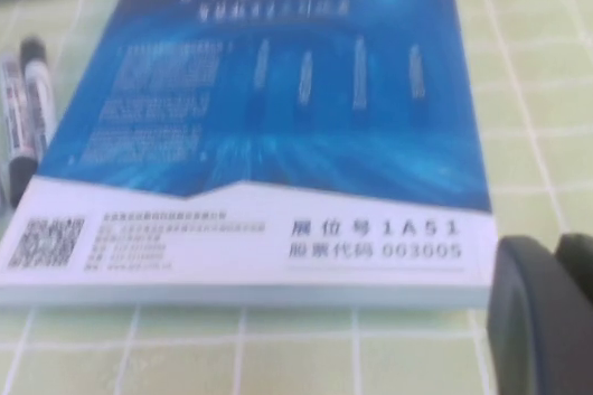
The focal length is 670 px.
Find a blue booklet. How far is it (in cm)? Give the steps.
Pixel: (265, 144)
Edges: (63, 117), (475, 121)
Span in pixels = sqrt((475 - 63)**2 + (121 - 117)**2) = 412 px
Physical span ~ 21.0 cm
Distance = focal length * physical span / span in pixels = 670 * 21.0 / 412 = 34.2 cm
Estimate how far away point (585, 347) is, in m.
0.083
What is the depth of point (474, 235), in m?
0.276
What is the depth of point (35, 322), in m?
0.302
